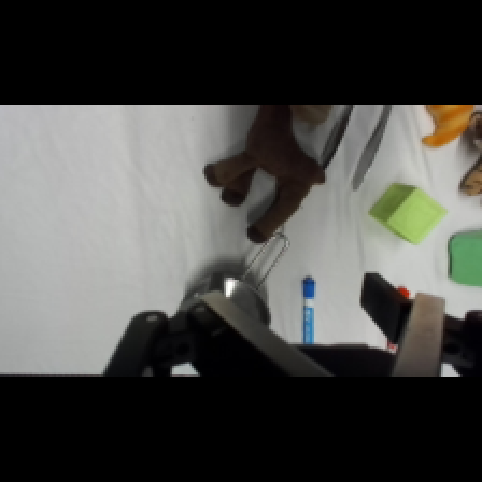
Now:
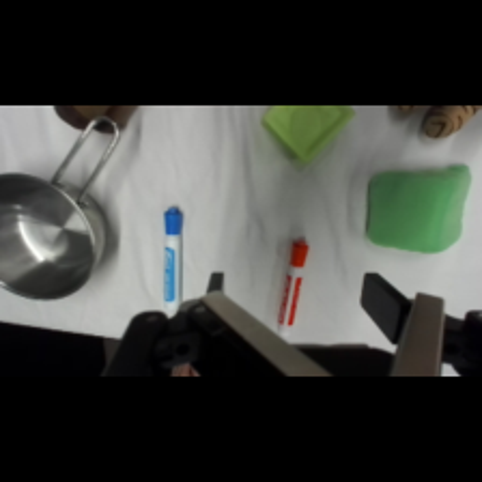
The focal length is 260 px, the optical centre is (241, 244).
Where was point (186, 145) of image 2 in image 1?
[317, 236]
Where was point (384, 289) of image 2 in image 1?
on the gripper
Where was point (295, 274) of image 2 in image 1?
hidden
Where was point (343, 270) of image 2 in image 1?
hidden
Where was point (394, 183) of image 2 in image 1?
[472, 244]
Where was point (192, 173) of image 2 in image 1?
[321, 253]
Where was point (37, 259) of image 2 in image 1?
hidden
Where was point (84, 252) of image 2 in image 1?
hidden
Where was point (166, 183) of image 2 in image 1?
[303, 263]
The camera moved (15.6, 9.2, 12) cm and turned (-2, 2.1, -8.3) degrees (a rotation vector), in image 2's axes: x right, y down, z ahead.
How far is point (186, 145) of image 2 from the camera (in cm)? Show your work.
Match in image 1: (317, 236)
Lens distortion: small
Without the rotation = (317, 236) rotated by (2, -2.1, 8.3) degrees = (308, 237)
Disparity in x = 308 - 186 = 122 px
Pixels from centre = 308 - 241 = 67 px
Depth = (focal length × move right - pixels from centre × move ahead) / disparity = (260 × 15.6 - 67 × 12) / 122 = (4056 - 804) / 122 = 3252 / 122 = 26.7 cm
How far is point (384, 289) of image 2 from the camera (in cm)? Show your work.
Match in image 1: it moves with the camera, so can't triangulate
Depth ≈ 12.4 cm
